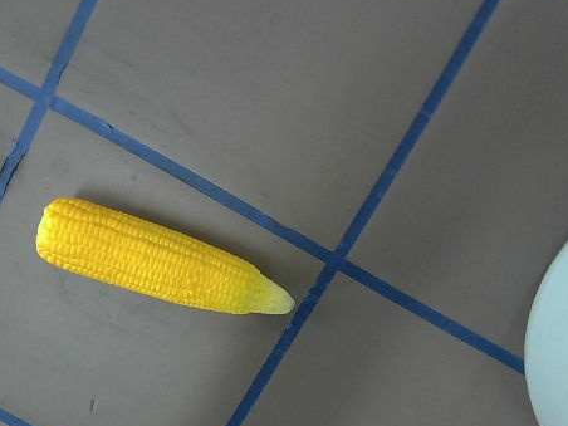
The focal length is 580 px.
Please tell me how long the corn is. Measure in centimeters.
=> About 18.2 centimeters.
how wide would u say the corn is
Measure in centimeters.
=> Somewhere near 4.7 centimeters.
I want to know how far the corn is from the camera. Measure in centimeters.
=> Approximately 38.6 centimeters.
